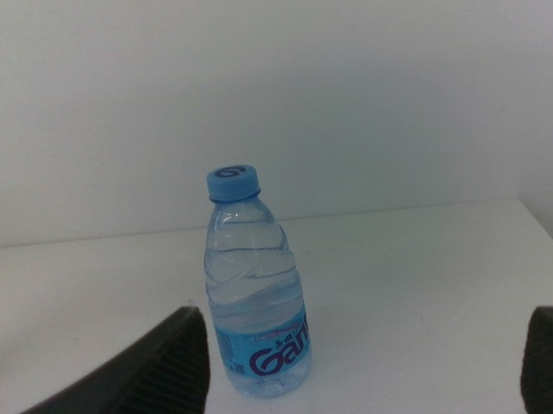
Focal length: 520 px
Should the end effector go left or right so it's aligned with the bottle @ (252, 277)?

Left.

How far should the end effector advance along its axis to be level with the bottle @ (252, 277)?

Approximately 8.1 in.

